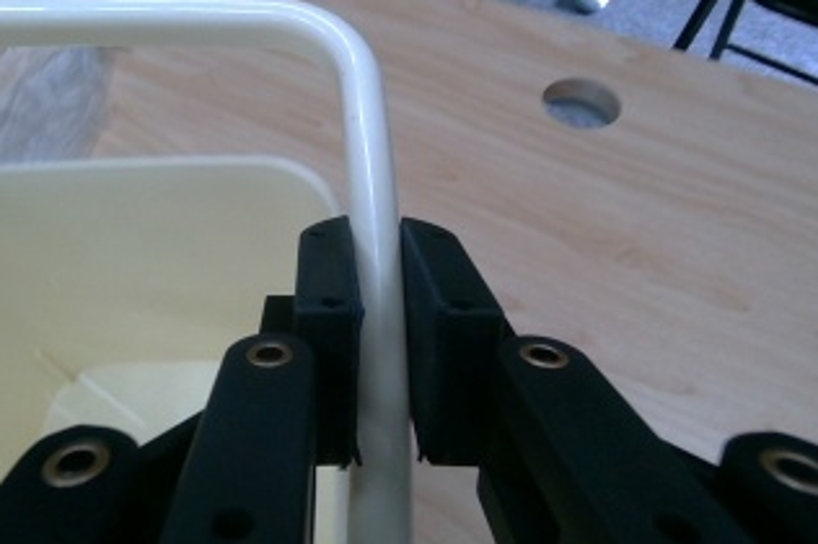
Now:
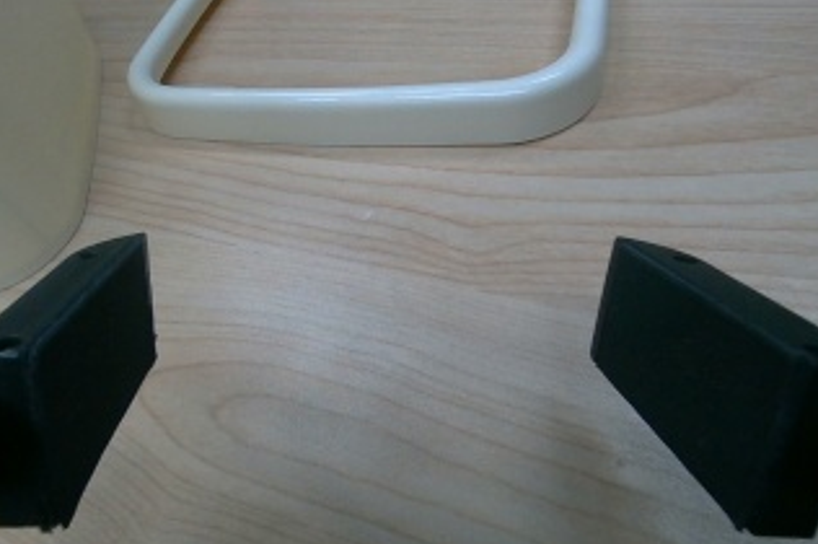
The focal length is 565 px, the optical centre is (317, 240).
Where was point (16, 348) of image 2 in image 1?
on the gripper
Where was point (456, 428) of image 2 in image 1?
out of view
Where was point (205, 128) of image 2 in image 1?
out of view
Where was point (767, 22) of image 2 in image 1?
out of view
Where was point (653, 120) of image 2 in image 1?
out of view
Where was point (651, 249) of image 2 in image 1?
on the gripper
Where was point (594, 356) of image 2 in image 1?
on the gripper
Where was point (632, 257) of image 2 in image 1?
on the gripper
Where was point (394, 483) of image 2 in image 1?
out of view
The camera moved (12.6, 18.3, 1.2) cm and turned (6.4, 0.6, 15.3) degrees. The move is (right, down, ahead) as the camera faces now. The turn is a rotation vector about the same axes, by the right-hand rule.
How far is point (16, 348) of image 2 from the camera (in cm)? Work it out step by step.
Match in image 1: it moves with the camera, so can't triangulate
Depth ≈ 6.3 cm
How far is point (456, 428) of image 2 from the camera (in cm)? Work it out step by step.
Match in image 1: out of view, so can't triangulate
Depth ≈ 11.3 cm
